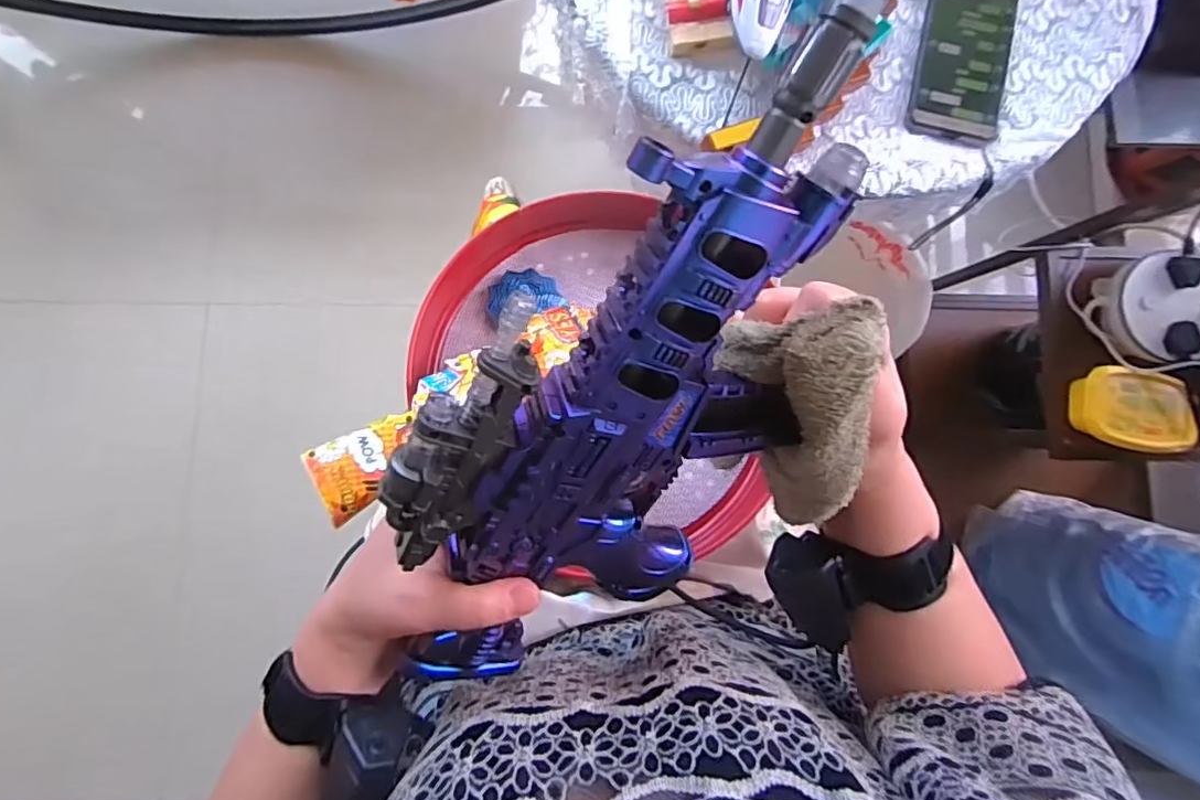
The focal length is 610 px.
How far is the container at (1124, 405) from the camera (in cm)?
62.2
